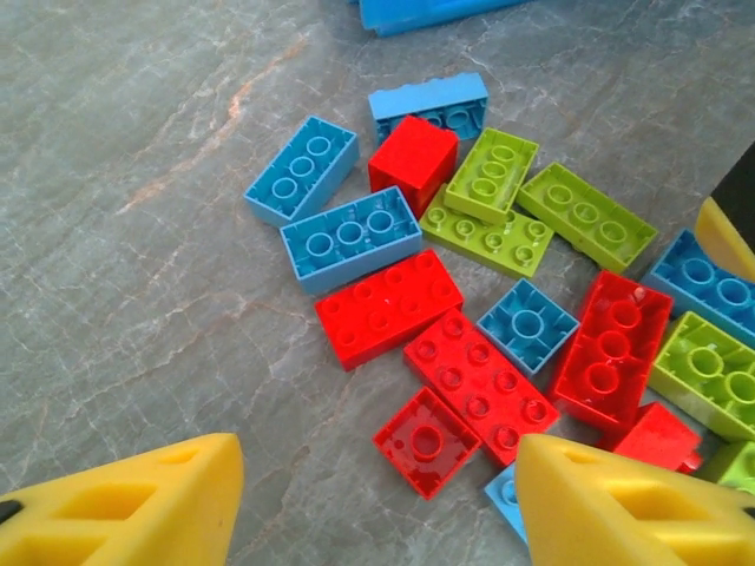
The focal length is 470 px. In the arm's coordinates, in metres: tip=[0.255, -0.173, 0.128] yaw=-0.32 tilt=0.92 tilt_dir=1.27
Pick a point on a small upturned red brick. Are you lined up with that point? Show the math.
Small upturned red brick: pixel (427, 442)
Going straight down, the gripper lands at: (390, 487)
Offset right in the picture: about 0.017 m
Offset up in the picture: about 0.016 m
Picture right, in the arm's axes = (cos(yaw), sin(yaw)) = (cos(-0.32), sin(-0.32)) = (0.949, -0.315)
Picture up, in the arm's axes = (-sin(yaw), cos(yaw)) = (0.315, 0.949)
Move = offset right * picture right + offset up * picture up = 0.017 * (0.949, -0.315) + 0.016 * (0.315, 0.949) = (0.021, 0.010) m
Target = tip + move = (0.255, -0.173) + (0.021, 0.010) = (0.276, -0.163) m
Distance to move = sqrt(0.021^2 + 0.010^2) = 0.023 m
Lined up (within 0.02 m)? 0.023 >= 0.02, so no
